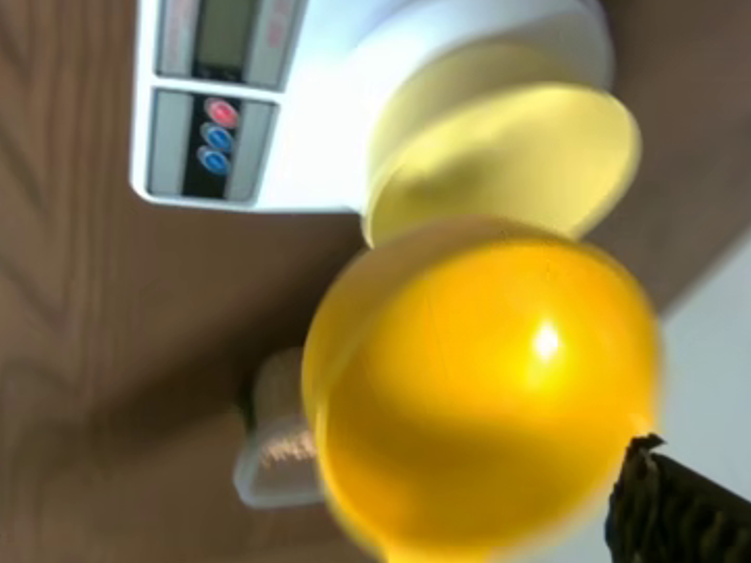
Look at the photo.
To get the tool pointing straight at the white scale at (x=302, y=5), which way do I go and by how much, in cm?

In the plane normal to the approach direction, the tool must move to align with the white scale at (x=302, y=5) by 0 cm right and 4 cm up.

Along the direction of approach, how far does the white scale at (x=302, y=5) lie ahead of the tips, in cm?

The gripper's remaining advance to be level with the white scale at (x=302, y=5) is 21 cm.

